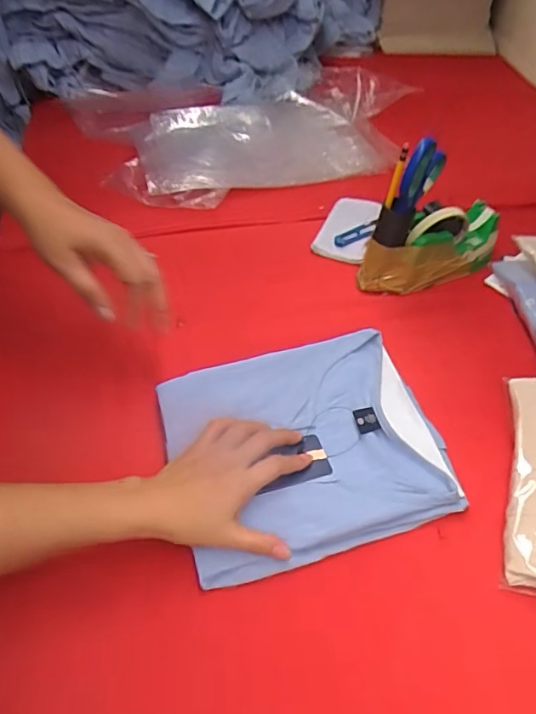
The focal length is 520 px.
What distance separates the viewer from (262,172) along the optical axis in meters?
0.888

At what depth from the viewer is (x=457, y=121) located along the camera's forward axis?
1049mm

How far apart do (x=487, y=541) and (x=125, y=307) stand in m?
0.405

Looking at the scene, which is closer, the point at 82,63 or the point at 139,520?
the point at 139,520

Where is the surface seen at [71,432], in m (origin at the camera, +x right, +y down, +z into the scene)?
(-0.229, 0.088, 0.609)

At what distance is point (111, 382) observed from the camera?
1.911 ft

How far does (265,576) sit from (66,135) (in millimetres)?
894

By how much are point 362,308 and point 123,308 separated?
0.997ft

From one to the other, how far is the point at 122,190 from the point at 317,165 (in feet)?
1.088

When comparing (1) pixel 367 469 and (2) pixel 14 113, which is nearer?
(1) pixel 367 469

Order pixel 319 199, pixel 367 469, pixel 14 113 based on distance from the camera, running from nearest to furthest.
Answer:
pixel 367 469, pixel 319 199, pixel 14 113

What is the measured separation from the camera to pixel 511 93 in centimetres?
103.3

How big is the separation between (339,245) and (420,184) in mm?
175

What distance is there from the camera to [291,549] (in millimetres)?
449

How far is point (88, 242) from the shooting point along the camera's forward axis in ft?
1.576

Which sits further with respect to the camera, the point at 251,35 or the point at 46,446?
the point at 251,35

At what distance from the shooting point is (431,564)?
46.3 centimetres

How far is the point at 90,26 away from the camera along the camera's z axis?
1022 mm

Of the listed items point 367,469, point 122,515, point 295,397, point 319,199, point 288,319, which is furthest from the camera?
point 319,199

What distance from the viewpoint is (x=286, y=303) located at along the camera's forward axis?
27.39 inches

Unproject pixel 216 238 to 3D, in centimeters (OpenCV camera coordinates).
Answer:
(-7.7, -17.8, 78.2)

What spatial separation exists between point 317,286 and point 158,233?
26.8 cm

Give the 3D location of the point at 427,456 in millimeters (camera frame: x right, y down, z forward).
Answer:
(155, 96, 507)
